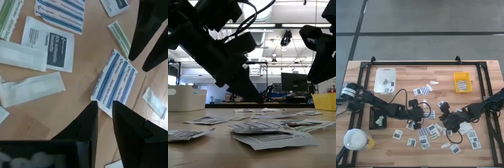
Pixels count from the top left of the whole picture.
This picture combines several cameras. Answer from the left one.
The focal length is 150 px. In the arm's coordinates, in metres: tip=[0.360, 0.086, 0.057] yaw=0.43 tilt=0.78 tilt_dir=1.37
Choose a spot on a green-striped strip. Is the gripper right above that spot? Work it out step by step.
Green-striped strip: pixel (4, 17)
Going straight down, the gripper lands at: (72, 112)
Gap right in the image ≈ -0.076 m
Gap up in the image ≈ 0.086 m
Image right, in the arm's axes = (cos(yaw), sin(yaw)) = (cos(0.43), sin(0.43)) = (0.909, 0.417)
Image up, in the arm's axes = (-sin(yaw), cos(yaw)) = (-0.417, 0.909)
Move = gap right × image right + gap up × image up = -0.076 × (0.909, 0.417) + 0.086 × (-0.417, 0.909) = (-0.105, 0.046) m
New position = tip + move = (0.360, 0.086) + (-0.105, 0.046) = (0.255, 0.132) m
Distance to move = √((-0.105)² + 0.046²) = 0.115 m
Lined up (within 0.02 m)? 0.115 ≥ 0.02, so no
